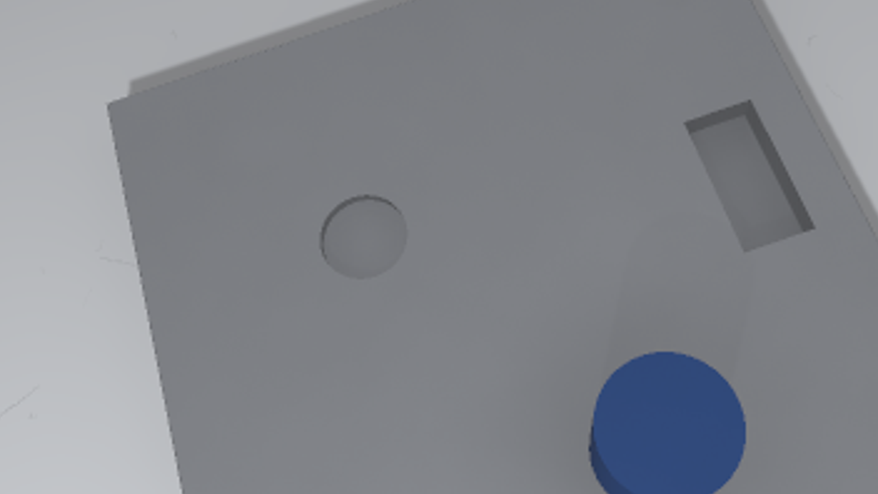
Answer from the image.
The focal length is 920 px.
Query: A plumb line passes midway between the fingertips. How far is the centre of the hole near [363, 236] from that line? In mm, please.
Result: 114 mm
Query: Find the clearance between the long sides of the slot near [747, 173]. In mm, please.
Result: 21 mm
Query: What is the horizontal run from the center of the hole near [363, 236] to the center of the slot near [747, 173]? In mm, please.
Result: 111 mm
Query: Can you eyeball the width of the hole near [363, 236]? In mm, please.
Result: 26 mm
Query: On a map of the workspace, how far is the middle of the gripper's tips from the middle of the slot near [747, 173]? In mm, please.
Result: 121 mm
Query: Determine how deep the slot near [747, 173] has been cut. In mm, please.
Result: 10 mm
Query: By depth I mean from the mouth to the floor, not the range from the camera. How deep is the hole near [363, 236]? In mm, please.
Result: 4 mm
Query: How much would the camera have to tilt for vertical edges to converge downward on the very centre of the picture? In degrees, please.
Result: 20 degrees
